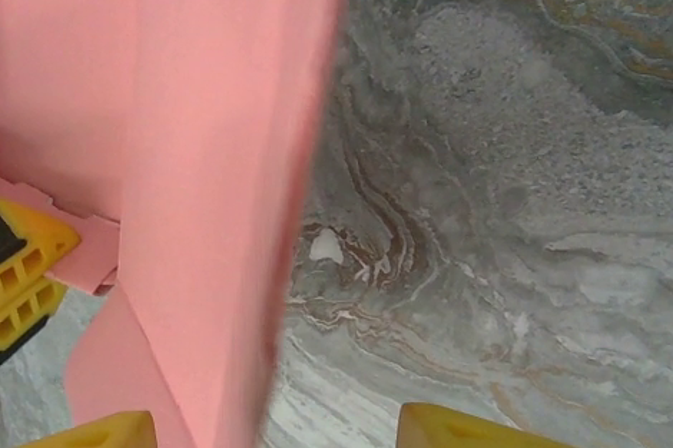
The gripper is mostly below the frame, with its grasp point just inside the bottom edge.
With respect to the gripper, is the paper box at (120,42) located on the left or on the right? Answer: That's left.
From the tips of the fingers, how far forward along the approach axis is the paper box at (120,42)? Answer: 170 millimetres or so.
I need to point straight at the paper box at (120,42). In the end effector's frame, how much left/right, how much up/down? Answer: Shift 62 millimetres to the left and 41 millimetres up.
